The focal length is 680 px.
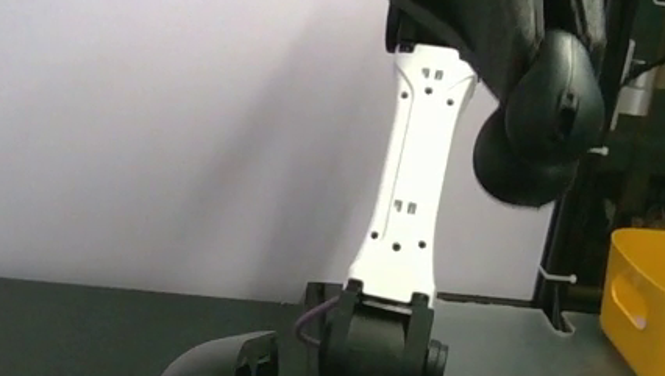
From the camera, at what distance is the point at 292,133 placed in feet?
2.526

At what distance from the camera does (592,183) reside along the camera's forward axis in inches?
30.90

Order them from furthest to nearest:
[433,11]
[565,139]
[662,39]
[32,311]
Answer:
1. [662,39]
2. [32,311]
3. [433,11]
4. [565,139]

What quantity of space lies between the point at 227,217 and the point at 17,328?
250 millimetres

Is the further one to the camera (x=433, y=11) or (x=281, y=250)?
(x=281, y=250)

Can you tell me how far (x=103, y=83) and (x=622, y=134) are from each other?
0.580 metres

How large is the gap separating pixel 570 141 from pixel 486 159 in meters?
0.017

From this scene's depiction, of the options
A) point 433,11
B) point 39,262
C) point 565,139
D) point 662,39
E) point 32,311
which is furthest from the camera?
point 39,262

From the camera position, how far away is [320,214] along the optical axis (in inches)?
31.49

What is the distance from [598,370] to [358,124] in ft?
1.208

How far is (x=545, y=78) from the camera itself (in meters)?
0.093

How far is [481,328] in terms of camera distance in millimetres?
772

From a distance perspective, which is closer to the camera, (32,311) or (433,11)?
(433,11)

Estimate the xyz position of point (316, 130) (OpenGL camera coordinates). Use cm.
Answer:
(-1.9, 6.5, -77.0)

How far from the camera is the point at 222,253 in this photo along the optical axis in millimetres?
809

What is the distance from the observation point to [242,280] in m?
0.820

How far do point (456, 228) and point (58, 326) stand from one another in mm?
455

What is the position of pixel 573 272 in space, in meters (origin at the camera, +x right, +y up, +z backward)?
(0.291, -0.102, -0.819)

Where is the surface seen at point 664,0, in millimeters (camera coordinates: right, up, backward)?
(339, 192, -691)

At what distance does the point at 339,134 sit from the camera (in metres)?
0.772

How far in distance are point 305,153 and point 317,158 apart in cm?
1.5

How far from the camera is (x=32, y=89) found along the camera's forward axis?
743 mm

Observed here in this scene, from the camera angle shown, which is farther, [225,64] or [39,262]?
[39,262]
